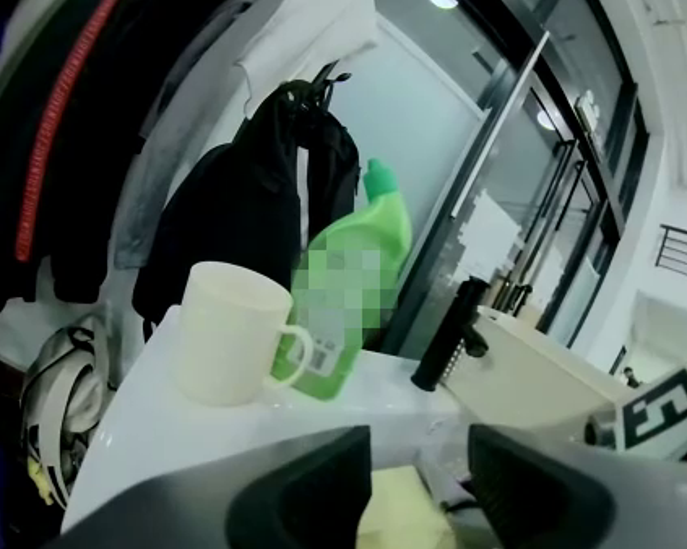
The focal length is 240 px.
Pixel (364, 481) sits 3.5 inches from the camera.
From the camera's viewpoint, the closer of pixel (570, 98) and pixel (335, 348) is pixel (335, 348).
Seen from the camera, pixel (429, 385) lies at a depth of 13.0 inches.
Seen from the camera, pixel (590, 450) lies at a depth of 1.5 inches.
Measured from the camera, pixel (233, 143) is 15.7 inches away.
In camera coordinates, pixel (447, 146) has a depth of 44.4 inches.
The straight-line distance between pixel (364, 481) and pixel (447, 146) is 54.5 inches.
